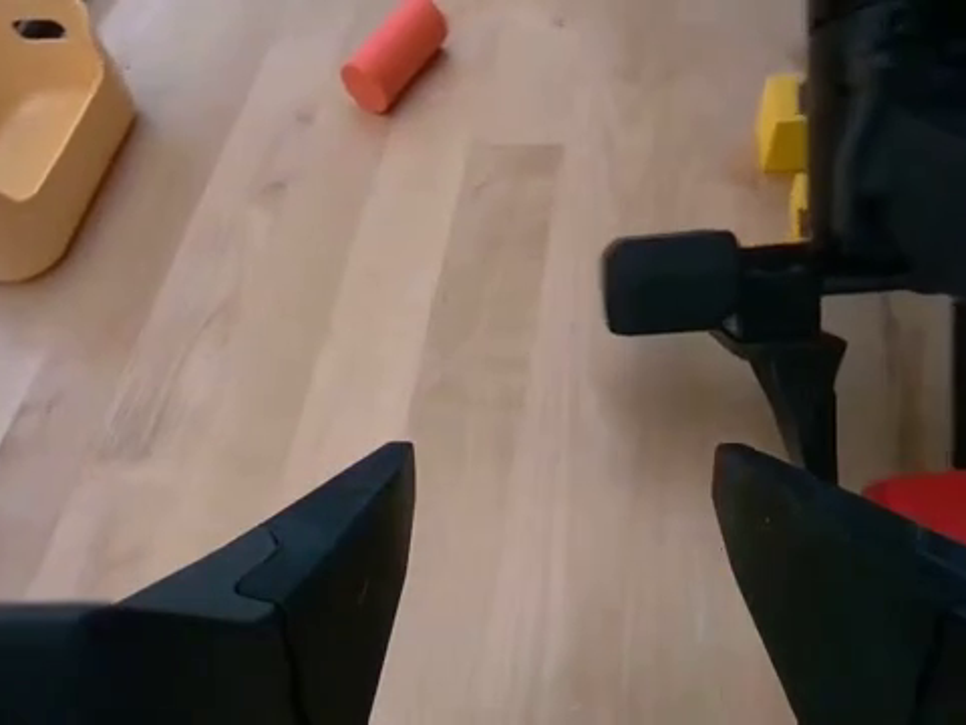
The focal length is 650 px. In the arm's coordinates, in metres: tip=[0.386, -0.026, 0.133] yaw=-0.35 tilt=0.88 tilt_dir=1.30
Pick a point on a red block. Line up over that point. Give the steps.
Red block: pixel (936, 500)
Going straight down, the gripper lands at: (572, 618)
Gap right in the picture ~ 0.116 m
Gap up in the picture ~ 0.027 m
Picture right, in the arm's axes = (cos(yaw), sin(yaw)) = (cos(-0.35), sin(-0.35)) = (0.939, -0.343)
Picture up, in the arm's axes = (-sin(yaw), cos(yaw)) = (0.343, 0.939)
Move = gap right * picture right + gap up * picture up = 0.116 * (0.939, -0.343) + 0.027 * (0.343, 0.939) = (0.118, -0.014) m
Goal = tip + move = (0.386, -0.026) + (0.118, -0.014) = (0.504, -0.040) m
Distance to move = sqrt(0.118**2 + (-0.014)**2) = 0.119 m
Already lined up (within 0.02 m)? 0.119 >= 0.02, so no
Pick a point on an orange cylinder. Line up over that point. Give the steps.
Orange cylinder: pixel (391, 57)
Going straight down, the gripper lands at: (572, 618)
Gap right in the picture ~ -0.078 m
Gap up in the picture ~ 0.271 m
Picture right, in the arm's axes = (cos(yaw), sin(yaw)) = (cos(-0.35), sin(-0.35)) = (0.939, -0.343)
Picture up, in the arm's axes = (-sin(yaw), cos(yaw)) = (0.343, 0.939)
Move = gap right * picture right + gap up * picture up = -0.078 * (0.939, -0.343) + 0.271 * (0.343, 0.939) = (0.020, 0.281) m
Goal = tip + move = (0.386, -0.026) + (0.020, 0.281) = (0.406, 0.255) m
Distance to move = sqrt(0.020**2 + 0.281**2) = 0.282 m
Already lined up (within 0.02 m)? 0.282 >= 0.02, so no
